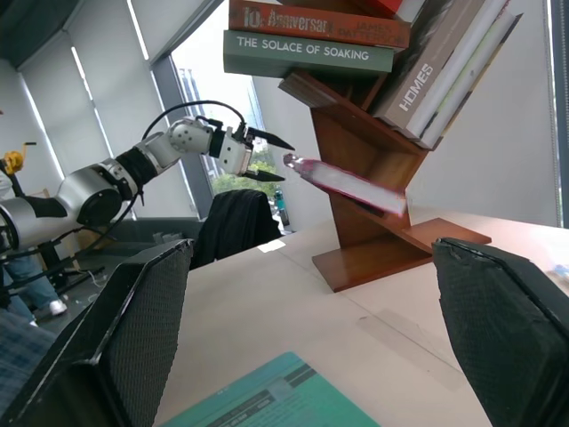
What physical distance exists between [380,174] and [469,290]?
59.8 cm

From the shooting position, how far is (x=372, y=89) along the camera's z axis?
0.511m

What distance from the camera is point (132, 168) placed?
1.762ft

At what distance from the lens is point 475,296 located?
0.257ft

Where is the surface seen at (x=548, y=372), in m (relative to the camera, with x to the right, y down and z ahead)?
(0.045, 0.026, 0.058)

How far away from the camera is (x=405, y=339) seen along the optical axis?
0.429 m

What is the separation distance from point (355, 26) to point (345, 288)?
1.271 ft

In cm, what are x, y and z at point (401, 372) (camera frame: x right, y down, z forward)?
(13.5, 17.5, 38.6)

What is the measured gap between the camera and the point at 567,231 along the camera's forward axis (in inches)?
22.89

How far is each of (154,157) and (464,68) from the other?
0.485 metres

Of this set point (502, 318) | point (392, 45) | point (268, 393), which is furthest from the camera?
point (392, 45)

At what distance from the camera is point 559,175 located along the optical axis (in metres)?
0.799

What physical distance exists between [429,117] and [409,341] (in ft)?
1.024

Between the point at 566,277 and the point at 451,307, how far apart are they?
0.492 m

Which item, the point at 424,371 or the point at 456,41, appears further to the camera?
the point at 456,41

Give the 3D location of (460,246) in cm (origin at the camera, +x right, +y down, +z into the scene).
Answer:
(4.6, 0.8, 8.8)

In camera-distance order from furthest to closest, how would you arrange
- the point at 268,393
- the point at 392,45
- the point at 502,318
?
the point at 392,45, the point at 268,393, the point at 502,318

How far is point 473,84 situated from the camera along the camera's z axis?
0.509 metres

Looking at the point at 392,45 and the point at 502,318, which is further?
the point at 392,45

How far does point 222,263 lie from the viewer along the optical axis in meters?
0.861

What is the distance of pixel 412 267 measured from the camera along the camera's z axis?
0.593 m

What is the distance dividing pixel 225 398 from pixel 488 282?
36.2 centimetres
